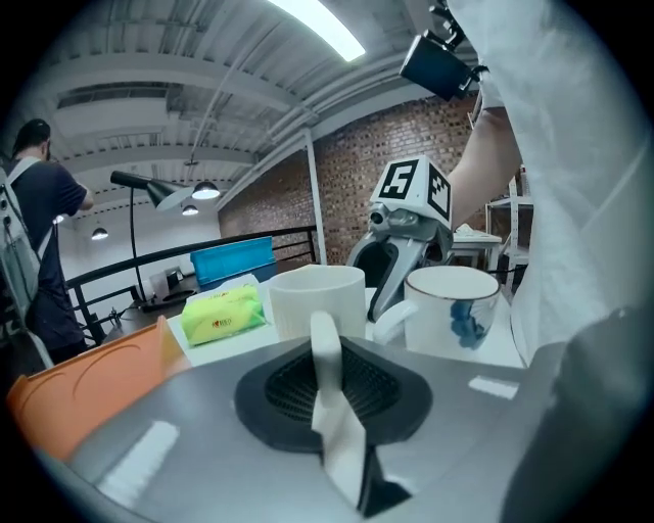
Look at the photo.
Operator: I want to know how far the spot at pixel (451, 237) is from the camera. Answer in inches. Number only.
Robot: 6.1
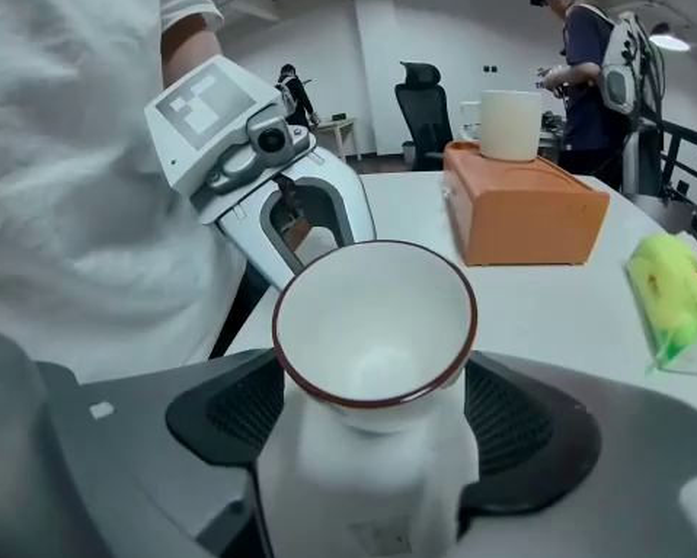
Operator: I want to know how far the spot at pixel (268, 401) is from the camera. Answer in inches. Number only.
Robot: 3.3
